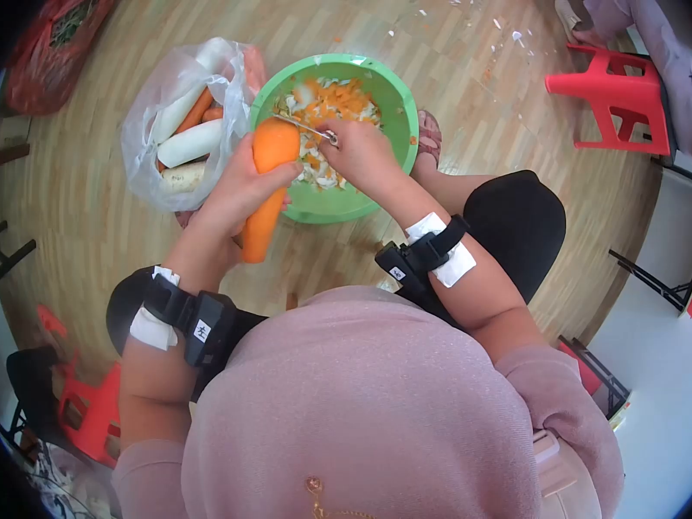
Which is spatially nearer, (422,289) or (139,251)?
(422,289)

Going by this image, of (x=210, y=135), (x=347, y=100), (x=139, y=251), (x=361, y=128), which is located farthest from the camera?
(x=139, y=251)

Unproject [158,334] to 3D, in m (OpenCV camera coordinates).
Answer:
(-0.162, 0.064, 0.180)

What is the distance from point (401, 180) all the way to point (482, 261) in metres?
0.12

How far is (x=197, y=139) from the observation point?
1.455 feet

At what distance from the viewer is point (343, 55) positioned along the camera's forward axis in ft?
1.32

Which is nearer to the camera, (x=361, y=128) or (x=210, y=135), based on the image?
(x=361, y=128)

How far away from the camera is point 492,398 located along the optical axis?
0.13 metres

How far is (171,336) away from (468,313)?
0.984ft

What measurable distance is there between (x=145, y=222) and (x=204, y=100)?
1.161 ft

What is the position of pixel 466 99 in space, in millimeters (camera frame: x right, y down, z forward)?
(332, -454, 593)

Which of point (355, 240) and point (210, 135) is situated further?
point (355, 240)

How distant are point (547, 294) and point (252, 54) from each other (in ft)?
4.90

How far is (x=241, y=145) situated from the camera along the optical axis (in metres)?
0.25

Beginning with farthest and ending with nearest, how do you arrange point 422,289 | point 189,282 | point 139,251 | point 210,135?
point 139,251
point 210,135
point 422,289
point 189,282

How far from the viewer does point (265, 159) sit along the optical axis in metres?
0.25

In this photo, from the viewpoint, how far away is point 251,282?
69.5 centimetres

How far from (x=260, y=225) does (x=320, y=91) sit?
15.51 inches

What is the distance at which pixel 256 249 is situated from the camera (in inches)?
11.44

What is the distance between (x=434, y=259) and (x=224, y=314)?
0.21 metres

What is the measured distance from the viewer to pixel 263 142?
0.25 metres

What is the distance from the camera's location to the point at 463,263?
0.25 m

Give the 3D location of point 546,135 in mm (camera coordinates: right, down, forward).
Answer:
(725, -455, 687)
